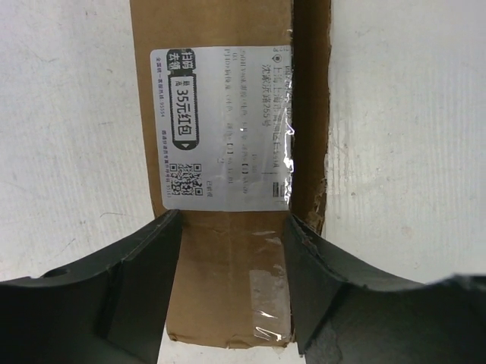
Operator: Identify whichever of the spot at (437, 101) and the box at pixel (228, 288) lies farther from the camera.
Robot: The more distant is the spot at (437, 101).
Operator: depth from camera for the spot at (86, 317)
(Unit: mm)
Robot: That's 62 millimetres.
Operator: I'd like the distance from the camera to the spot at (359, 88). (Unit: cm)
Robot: About 20.3 centimetres.
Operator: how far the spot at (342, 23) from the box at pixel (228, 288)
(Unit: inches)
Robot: My estimate is 7.1 inches.
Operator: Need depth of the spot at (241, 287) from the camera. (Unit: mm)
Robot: The spot at (241, 287) sits about 148 millimetres away.
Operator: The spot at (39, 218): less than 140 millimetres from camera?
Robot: no
